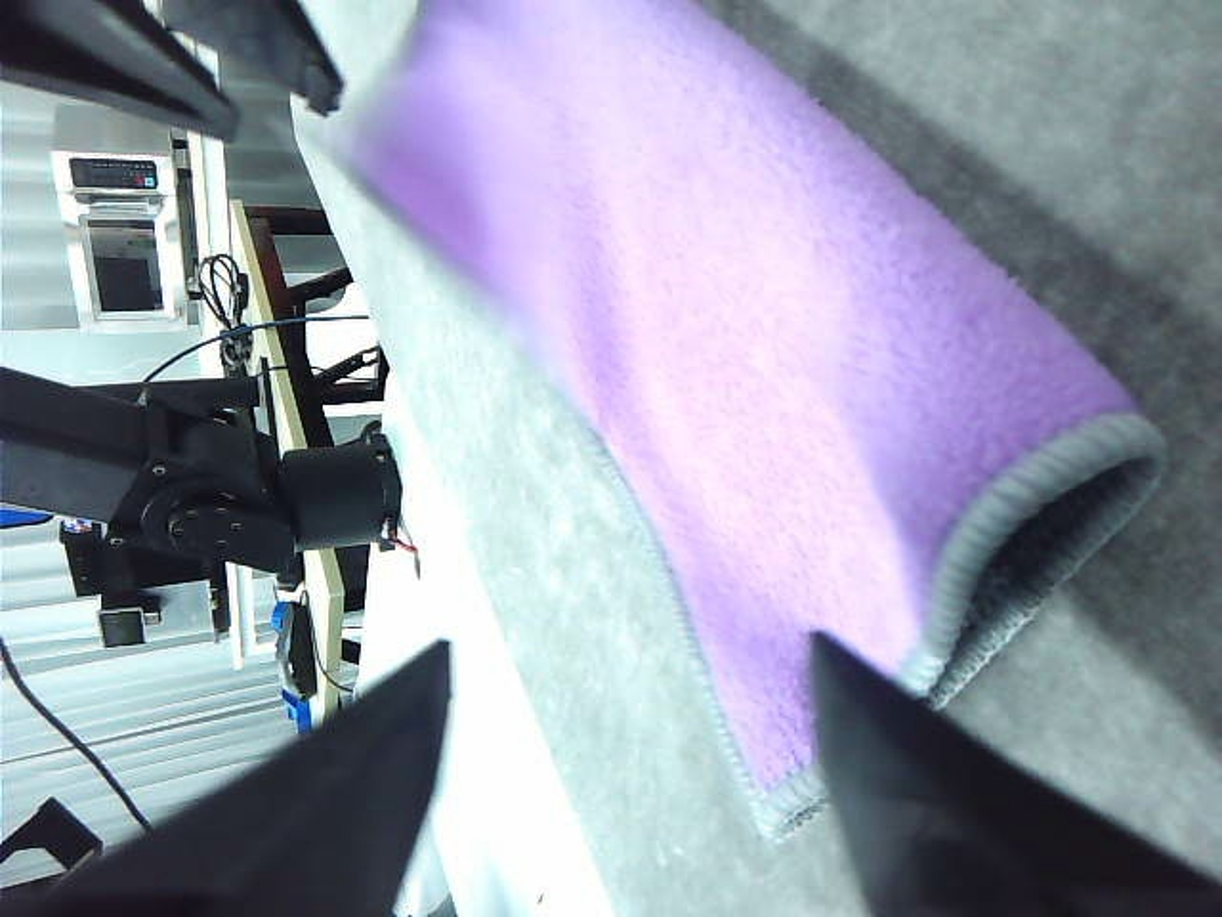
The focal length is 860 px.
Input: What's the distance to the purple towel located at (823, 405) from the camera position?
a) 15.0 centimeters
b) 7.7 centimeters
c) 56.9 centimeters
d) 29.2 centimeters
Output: a) 15.0 centimeters
